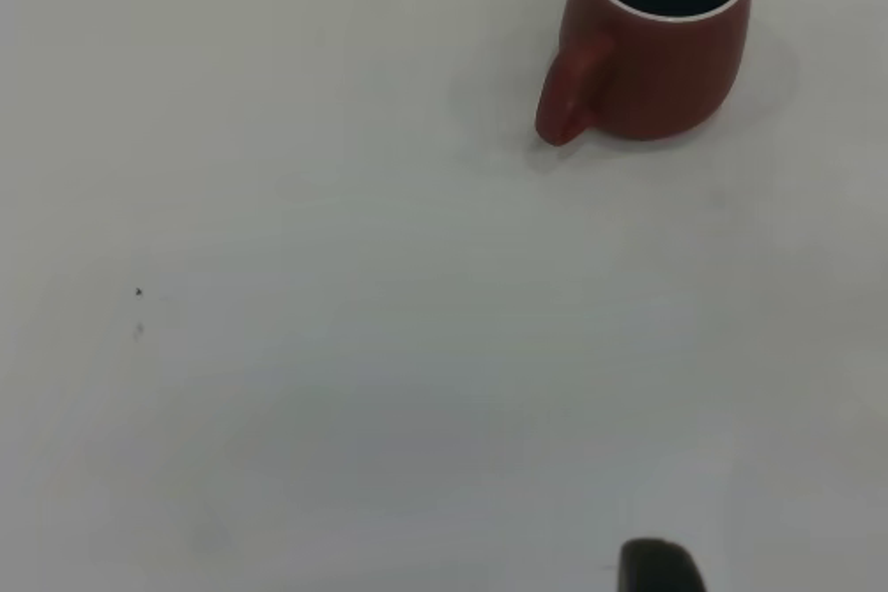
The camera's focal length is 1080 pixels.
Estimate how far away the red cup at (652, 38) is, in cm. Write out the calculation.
True size ≈ 8.7 cm
Endpoints: (561, 38), (743, 38)
Apparent size = 743 - 561 = 182 px
Distance = focal length × true size / apparent size = 1080 × 8.7 / 182 = 51.6 cm
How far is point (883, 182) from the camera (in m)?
0.552
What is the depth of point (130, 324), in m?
0.531
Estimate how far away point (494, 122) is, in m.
0.571
